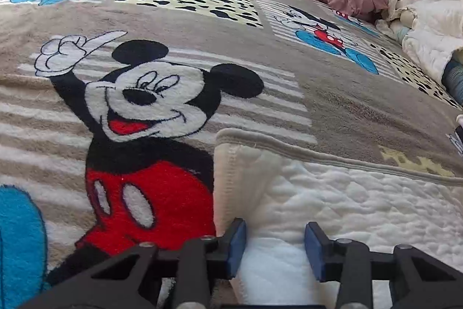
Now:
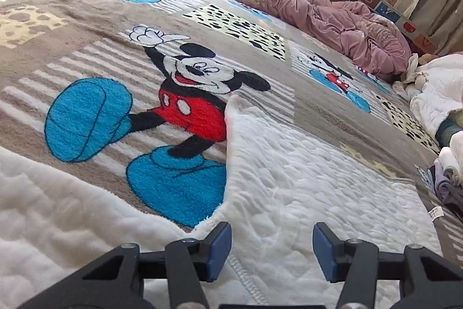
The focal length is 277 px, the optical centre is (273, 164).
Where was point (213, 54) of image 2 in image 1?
[165, 49]
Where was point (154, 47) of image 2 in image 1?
[71, 71]
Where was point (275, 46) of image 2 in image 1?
[244, 8]
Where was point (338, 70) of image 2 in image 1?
[321, 21]
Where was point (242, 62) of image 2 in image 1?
[211, 48]
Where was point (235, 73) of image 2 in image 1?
[206, 75]
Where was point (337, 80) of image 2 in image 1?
[328, 37]
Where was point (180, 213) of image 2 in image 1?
out of view
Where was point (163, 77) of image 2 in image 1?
[87, 136]
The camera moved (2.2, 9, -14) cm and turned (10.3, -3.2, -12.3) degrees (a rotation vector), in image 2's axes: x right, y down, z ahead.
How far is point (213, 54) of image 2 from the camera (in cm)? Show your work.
In image 1: (165, 49)
Lens distortion: too large to triangulate
Depth by eye ≈ 42.8 cm
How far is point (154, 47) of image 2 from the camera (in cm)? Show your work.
In image 1: (71, 71)
Lens distortion: too large to triangulate
Depth by eye ≈ 35.5 cm
